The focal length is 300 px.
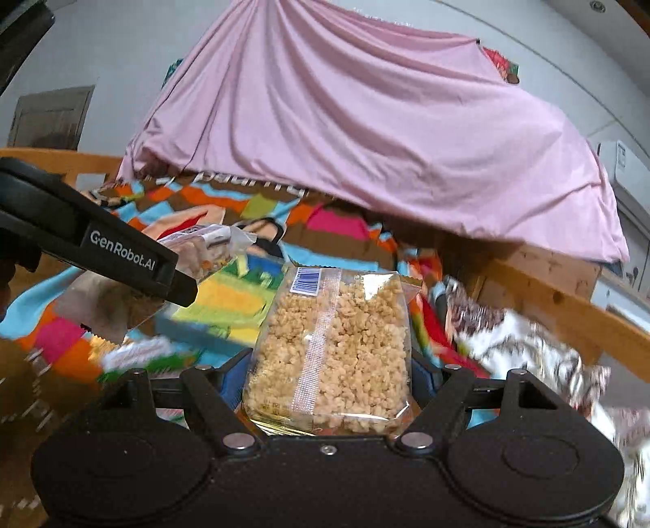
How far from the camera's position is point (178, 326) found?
0.342 meters

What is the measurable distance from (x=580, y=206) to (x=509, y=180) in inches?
8.86

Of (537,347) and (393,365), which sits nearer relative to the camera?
(393,365)

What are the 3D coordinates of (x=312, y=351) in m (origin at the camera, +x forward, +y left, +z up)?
(0.123, 0.007, -0.029)

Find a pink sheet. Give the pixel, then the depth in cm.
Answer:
[365,142], 74.2 cm

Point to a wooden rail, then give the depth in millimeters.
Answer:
[568, 300], 415 millimeters

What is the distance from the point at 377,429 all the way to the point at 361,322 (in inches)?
1.91

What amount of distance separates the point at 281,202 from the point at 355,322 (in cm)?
61.3

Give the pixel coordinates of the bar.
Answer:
[204,247]

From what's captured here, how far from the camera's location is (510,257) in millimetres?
669

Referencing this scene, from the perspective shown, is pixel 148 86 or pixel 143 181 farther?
pixel 148 86

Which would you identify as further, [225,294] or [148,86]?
[148,86]

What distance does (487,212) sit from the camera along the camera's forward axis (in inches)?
26.55

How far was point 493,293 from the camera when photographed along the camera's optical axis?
0.694 meters

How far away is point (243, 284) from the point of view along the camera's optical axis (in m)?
0.520

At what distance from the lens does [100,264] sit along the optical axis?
8.1cm

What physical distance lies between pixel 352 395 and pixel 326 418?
13 mm

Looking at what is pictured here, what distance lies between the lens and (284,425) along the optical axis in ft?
0.332

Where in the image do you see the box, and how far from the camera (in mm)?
(227, 300), 465 mm

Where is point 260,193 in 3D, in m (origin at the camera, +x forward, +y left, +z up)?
(0.711, 0.166, 0.210)

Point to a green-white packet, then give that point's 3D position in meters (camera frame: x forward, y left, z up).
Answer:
[141,353], at (0.287, 0.209, -0.083)

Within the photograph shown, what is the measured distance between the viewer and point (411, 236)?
2.652 ft
